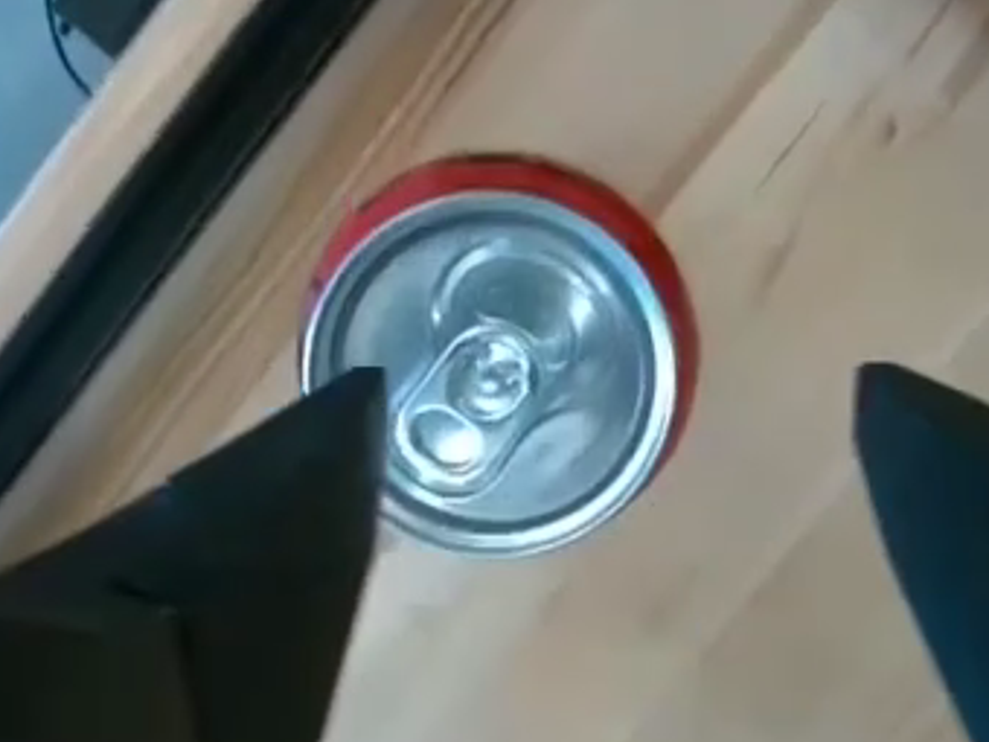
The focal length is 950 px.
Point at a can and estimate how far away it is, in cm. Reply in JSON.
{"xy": [495, 280], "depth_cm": 12.7}
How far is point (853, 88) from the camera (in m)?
0.24
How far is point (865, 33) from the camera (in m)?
0.24
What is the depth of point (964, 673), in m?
0.09
